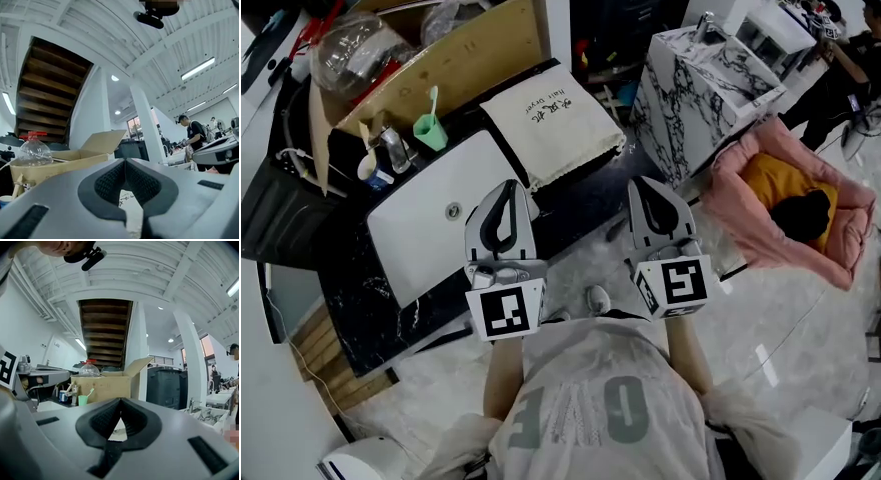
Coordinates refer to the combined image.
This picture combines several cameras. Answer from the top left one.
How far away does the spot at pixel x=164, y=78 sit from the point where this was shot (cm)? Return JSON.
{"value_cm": 210.8}

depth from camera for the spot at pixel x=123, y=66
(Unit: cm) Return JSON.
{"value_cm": 156.7}

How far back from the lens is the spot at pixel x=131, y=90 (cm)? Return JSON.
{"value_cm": 193.2}

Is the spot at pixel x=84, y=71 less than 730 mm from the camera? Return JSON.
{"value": false}

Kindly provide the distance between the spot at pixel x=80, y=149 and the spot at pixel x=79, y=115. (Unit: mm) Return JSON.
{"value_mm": 1087}

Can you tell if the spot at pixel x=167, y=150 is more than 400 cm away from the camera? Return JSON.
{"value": false}

